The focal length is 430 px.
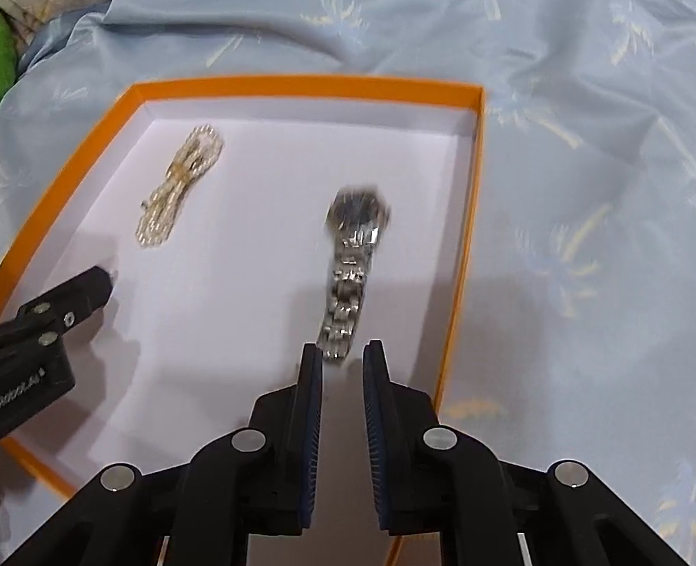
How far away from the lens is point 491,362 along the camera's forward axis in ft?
0.460

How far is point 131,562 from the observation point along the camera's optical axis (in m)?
0.054

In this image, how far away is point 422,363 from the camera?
0.476 ft

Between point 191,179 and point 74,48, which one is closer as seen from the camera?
point 191,179

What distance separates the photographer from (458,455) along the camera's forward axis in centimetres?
7.5

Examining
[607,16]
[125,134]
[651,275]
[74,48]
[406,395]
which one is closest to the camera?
[406,395]

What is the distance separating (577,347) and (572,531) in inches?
3.71

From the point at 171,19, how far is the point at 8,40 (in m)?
0.307

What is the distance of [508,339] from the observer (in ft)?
0.468

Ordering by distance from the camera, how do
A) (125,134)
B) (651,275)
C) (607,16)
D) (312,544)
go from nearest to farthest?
(312,544) < (651,275) < (607,16) < (125,134)

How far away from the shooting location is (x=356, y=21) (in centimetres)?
21.6

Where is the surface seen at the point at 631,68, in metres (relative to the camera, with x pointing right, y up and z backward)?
(0.154, 0.112, -0.171)

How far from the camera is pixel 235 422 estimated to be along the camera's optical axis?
14.4 centimetres

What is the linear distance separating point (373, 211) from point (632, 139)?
131mm

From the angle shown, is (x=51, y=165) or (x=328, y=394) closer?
(x=328, y=394)

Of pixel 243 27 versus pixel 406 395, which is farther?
pixel 243 27

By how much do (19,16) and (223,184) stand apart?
0.462 meters

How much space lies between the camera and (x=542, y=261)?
154 mm

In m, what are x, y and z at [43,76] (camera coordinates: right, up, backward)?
(-0.299, 0.196, -0.302)

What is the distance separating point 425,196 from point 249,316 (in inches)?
3.50

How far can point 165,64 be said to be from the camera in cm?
26.4

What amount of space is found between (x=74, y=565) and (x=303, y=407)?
6.1 cm

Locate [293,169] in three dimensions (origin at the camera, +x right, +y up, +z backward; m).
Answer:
(-0.026, 0.054, -0.198)
